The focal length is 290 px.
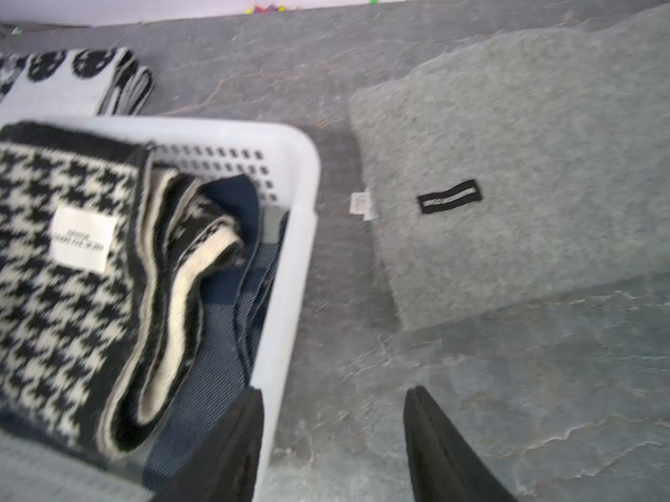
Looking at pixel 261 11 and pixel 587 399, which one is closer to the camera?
pixel 587 399

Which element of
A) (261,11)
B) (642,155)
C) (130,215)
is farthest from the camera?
(261,11)

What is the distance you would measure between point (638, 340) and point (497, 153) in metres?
0.166

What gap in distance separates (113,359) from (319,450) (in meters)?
0.156

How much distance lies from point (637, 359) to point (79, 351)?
1.290 ft

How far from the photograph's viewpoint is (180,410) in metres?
0.208

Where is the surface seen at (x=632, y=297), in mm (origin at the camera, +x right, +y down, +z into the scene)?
(230, 33, 230)

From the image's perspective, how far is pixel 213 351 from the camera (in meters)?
0.218

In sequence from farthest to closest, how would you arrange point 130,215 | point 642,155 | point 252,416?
point 642,155 → point 130,215 → point 252,416

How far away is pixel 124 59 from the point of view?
0.347m

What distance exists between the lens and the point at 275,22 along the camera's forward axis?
0.412m

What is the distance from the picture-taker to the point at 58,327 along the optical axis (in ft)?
0.649

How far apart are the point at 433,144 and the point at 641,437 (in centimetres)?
24.8

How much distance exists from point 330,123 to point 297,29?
177 mm

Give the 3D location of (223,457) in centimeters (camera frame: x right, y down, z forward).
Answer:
(-2.5, 4.4, 6.5)

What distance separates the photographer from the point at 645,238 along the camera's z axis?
0.780 feet

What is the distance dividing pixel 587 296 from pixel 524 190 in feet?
0.300

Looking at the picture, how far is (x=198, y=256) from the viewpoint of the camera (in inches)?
8.09

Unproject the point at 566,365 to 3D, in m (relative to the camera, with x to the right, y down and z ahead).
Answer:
(0.171, 0.079, 0.220)

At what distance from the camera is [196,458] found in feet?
0.211

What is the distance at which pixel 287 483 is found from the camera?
21.5 cm

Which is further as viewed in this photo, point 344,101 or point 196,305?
point 344,101

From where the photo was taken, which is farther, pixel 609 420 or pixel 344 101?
pixel 344 101
